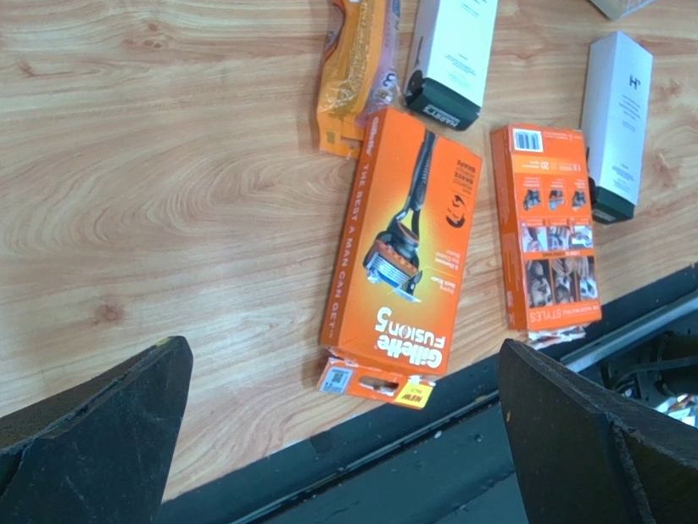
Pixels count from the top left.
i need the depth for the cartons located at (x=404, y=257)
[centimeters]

39.3 centimeters, roughly.

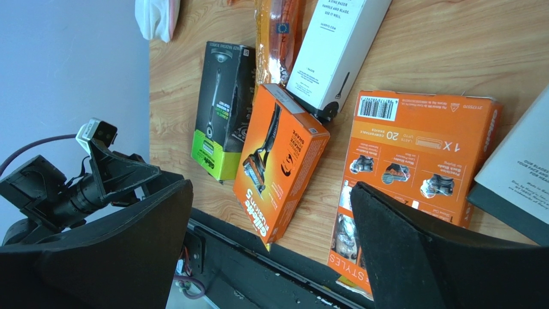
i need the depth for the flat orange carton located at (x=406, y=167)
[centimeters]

21.6 centimeters, roughly.

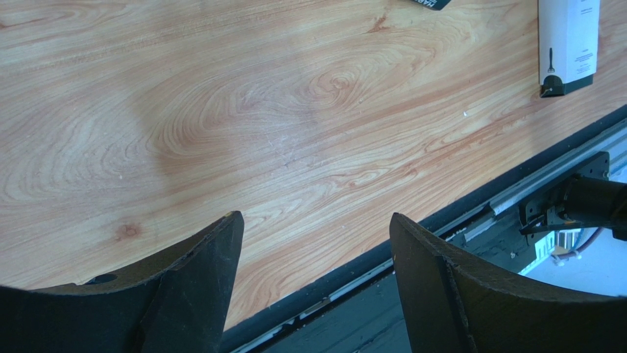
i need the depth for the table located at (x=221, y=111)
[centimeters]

23.8 centimeters, roughly.

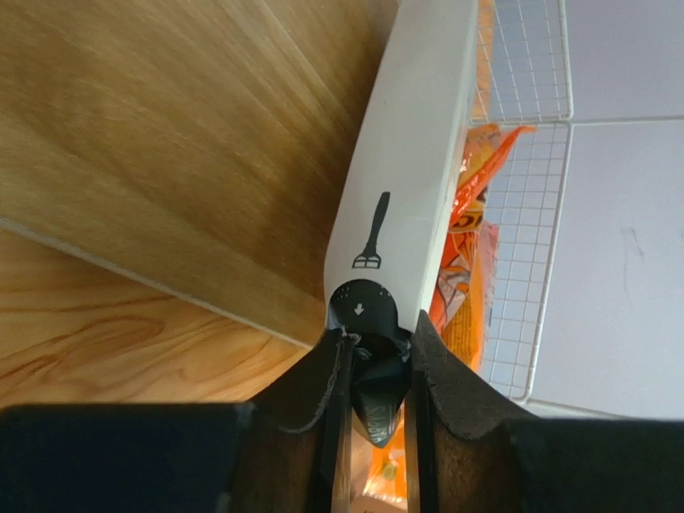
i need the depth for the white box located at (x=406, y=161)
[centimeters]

13.9 centimeters, roughly.

